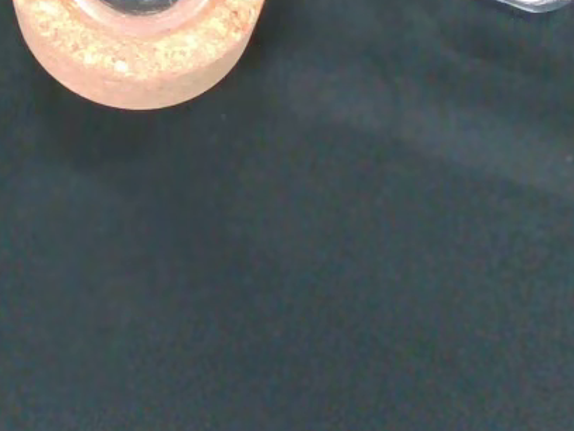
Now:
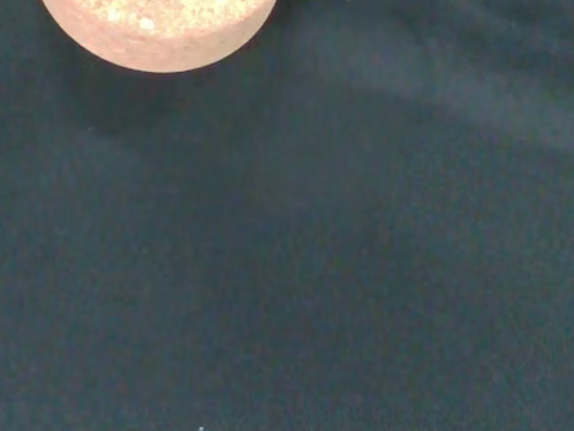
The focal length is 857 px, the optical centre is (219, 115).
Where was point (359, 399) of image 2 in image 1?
[325, 425]
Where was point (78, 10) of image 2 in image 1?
[56, 53]
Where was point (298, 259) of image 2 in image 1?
[269, 290]
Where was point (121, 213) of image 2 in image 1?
[98, 245]
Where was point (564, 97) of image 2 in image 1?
[527, 133]
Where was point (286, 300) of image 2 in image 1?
[256, 329]
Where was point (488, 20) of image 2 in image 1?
[454, 58]
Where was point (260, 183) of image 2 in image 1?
[233, 216]
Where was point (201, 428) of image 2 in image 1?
out of view
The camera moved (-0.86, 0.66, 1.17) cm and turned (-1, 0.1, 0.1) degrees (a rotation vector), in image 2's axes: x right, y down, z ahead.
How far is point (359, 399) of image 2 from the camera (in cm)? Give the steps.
Same point in image 1: (325, 425)
Lens distortion: small
With the camera's turn undone = (325, 425) rotated by (1, -0.1, -0.1) degrees = (323, 408)
Disparity in x = 323 − 359 = -36 px
Pixels from centre = 323 − 219 = 104 px
Depth = (focal length × move right − pixels from centre × move ahead) ÷ disparity = (857 × (-0.86) − 104 × 1.17) ÷ (-36) = (-737.02 − 121.68) ÷ (-36) = -858.7 ÷ (-36) = 23.9 cm
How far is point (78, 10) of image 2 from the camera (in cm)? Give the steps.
Same point in image 1: (56, 53)
Lens distortion: small
With the camera's turn undone = (56, 53) rotated by (1, -0.1, -0.1) degrees = (54, 38)
Disparity in y = 38 − 10 = 28 px
Pixels from centre = 38 − 115 = -77 px
Depth = (focal length × move down − pixels from centre × move ahead) ÷ disparity = (857 × 0.66 − (-77) × 1.17) ÷ 28 = (565.62 − (-90.09)) ÷ 28 = 655.71 ÷ 28 = 23.4 cm
